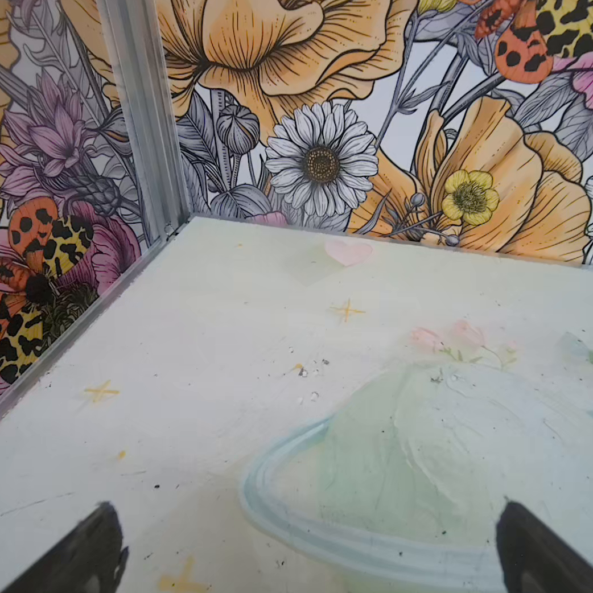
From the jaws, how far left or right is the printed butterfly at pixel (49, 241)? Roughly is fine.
23 cm left.

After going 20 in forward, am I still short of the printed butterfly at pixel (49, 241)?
Nope.

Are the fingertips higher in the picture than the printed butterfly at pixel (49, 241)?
Nope.

